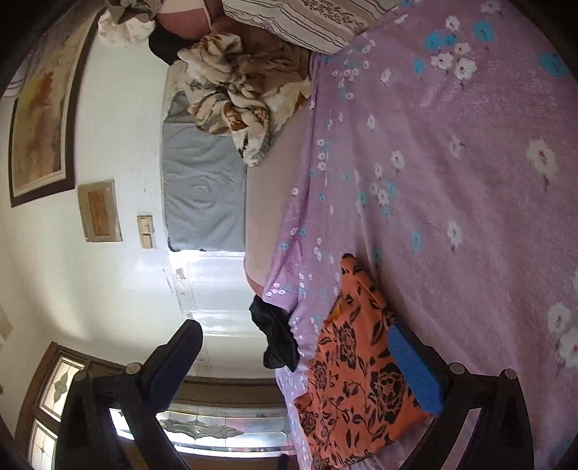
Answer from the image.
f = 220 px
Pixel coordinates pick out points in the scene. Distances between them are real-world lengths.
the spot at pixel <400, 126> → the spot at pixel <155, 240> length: 105.9 centimetres
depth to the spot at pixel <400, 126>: 20.7 centimetres
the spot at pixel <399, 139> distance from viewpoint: 21.4 centimetres
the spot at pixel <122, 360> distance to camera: 125.1 centimetres
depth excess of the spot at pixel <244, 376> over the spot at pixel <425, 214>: 115.6 centimetres
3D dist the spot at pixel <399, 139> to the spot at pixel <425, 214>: 9.9 centimetres
